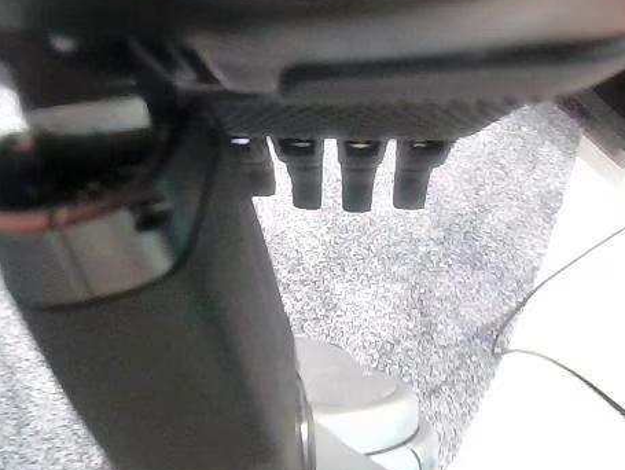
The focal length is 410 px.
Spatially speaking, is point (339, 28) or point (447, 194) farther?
point (447, 194)

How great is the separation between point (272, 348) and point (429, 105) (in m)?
0.054

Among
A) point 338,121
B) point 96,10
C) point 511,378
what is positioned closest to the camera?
point 96,10

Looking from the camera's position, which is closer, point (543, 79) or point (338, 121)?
point (543, 79)

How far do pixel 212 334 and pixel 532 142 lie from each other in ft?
2.340

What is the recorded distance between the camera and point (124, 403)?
6.6 centimetres

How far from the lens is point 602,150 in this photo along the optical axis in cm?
68.4

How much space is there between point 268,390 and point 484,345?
1.868 ft

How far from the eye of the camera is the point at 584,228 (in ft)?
2.126

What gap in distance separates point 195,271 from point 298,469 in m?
0.064

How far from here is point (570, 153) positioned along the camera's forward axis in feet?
2.191

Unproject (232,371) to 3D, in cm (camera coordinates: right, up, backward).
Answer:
(-1.3, -2.3, -7.1)

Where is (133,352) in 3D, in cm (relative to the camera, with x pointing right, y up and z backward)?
(-2.6, -1.7, -6.2)

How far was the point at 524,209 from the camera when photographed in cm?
62.8

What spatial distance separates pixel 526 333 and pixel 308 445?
58.7cm

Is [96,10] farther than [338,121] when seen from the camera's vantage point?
No

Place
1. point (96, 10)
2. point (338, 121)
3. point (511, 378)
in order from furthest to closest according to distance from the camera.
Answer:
point (511, 378) → point (338, 121) → point (96, 10)

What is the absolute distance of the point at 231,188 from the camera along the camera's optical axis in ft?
0.221

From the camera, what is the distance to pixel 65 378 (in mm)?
63

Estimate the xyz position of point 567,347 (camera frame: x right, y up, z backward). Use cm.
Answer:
(38.3, -16.7, -60.4)

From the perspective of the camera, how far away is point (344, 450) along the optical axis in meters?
0.165

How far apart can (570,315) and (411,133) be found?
2.171ft

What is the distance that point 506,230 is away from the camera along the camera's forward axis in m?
0.615
